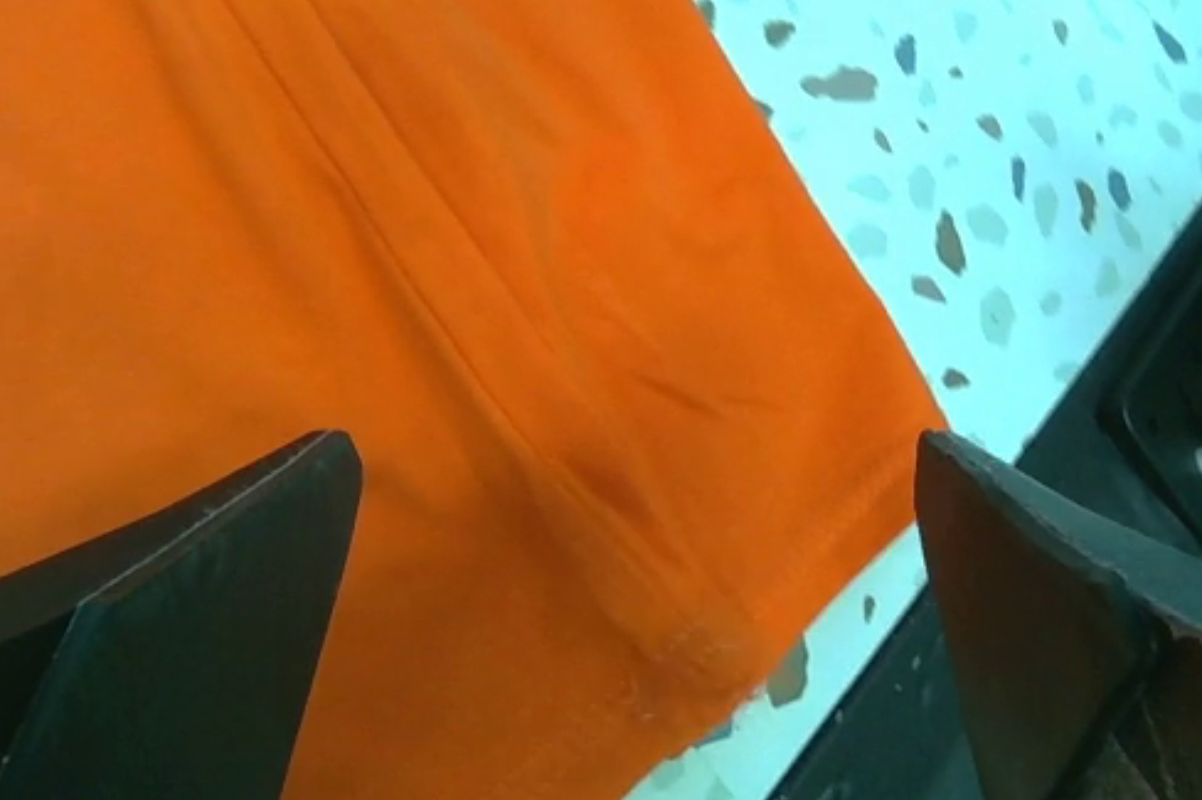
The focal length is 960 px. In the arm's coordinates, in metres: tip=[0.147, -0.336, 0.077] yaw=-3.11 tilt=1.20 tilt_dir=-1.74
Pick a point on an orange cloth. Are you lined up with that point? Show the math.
Orange cloth: pixel (311, 104)
Spot straight below the gripper: (494, 498)
Gap right in the picture ≈ -0.048 m
Gap up in the picture ≈ 0.080 m
Picture right, in the arm's axes = (cos(yaw), sin(yaw)) = (cos(-3.11), sin(-3.11)) = (-1.000, -0.032)
Picture up, in the arm's axes = (-sin(yaw), cos(yaw)) = (0.032, -1.000)
Move = gap right × picture right + gap up × picture up = -0.048 × (-1.000, -0.032) + 0.080 × (0.032, -1.000) = (0.051, -0.078) m
Target = tip + move = (0.147, -0.336) + (0.051, -0.078) = (0.198, -0.414) m
Length of the move = √(0.051² + (-0.078)²) = 0.093 m
Lined up (within 0.02 m)? 0.093 ≥ 0.02, so no
